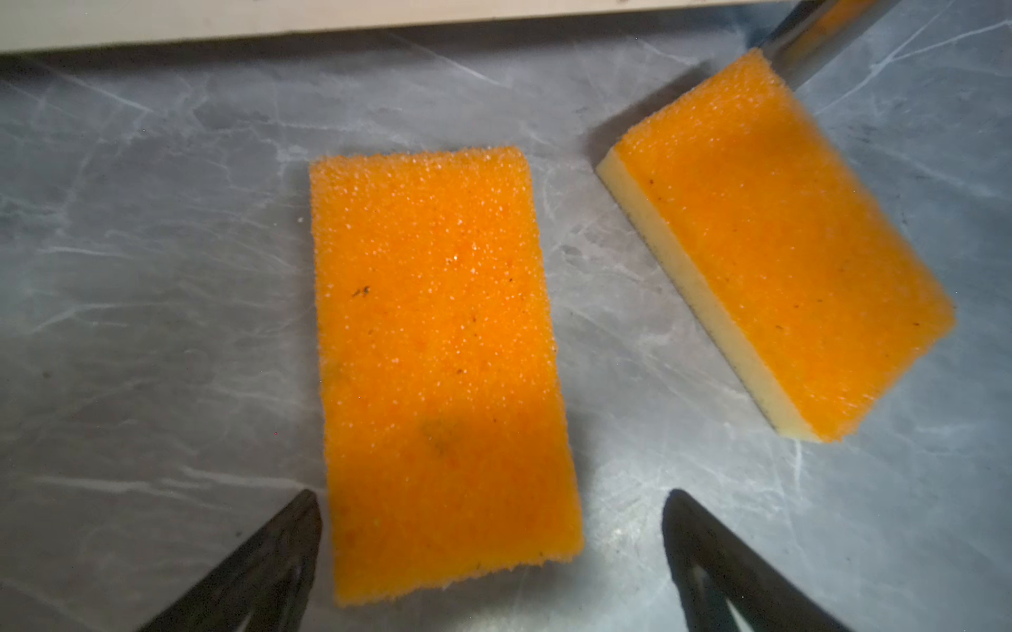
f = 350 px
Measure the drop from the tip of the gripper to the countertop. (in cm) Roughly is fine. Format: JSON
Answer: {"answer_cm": 2}
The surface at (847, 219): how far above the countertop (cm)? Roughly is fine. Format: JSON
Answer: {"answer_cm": 2}
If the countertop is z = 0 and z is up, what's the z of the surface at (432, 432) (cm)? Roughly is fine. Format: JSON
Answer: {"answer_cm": 2}
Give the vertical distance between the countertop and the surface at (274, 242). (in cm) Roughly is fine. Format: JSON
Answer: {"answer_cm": 0}
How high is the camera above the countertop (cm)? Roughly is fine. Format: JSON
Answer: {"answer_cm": 12}
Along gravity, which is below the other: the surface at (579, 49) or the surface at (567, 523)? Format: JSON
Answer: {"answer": "surface at (579, 49)"}
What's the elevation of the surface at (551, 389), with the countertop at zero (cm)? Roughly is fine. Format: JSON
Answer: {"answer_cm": 2}
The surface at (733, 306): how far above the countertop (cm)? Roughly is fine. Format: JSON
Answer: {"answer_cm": 2}
